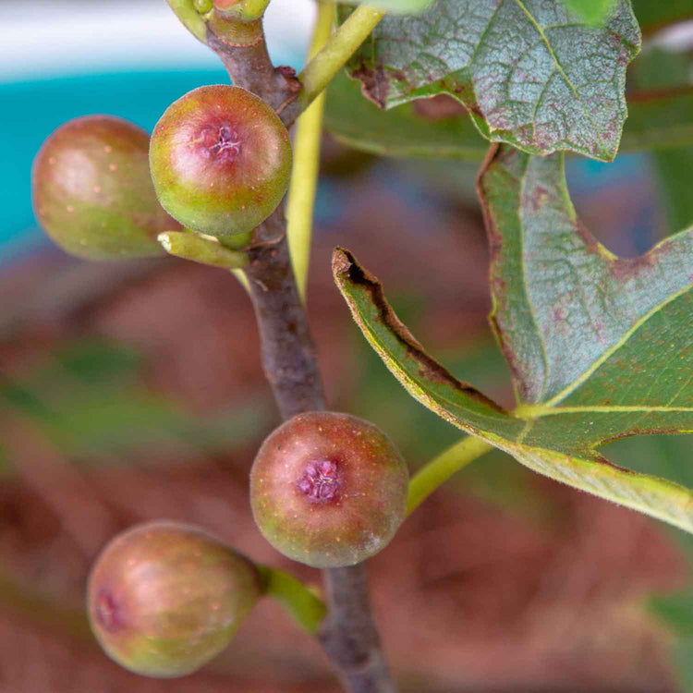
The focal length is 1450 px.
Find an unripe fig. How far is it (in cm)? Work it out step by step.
Location: (168, 597)
Edge pixels: (89, 617), (259, 577)
Size in the image = sqrt((259 - 89)^2 + (617 - 577)^2) = 175 px
Actual size: about 3.6 cm
Distance = focal length * actual size / size in the image = 1450 * 3.6 / 175 = 29.8 cm
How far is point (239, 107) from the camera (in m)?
0.24
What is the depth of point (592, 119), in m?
0.27
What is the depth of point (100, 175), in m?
0.30
